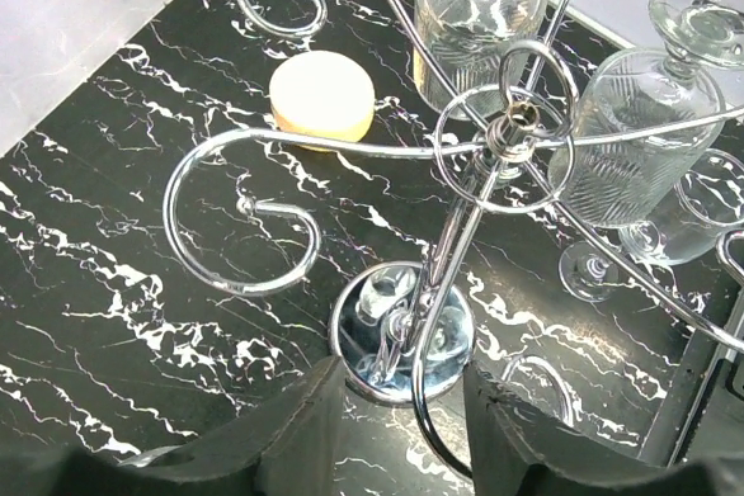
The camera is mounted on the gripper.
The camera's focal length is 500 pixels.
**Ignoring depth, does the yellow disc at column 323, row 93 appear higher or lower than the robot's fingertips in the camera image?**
higher

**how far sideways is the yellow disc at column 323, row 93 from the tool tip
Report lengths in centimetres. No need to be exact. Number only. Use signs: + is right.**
-9

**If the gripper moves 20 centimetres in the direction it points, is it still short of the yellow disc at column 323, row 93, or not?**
yes

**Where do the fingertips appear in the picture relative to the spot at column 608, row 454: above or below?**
above

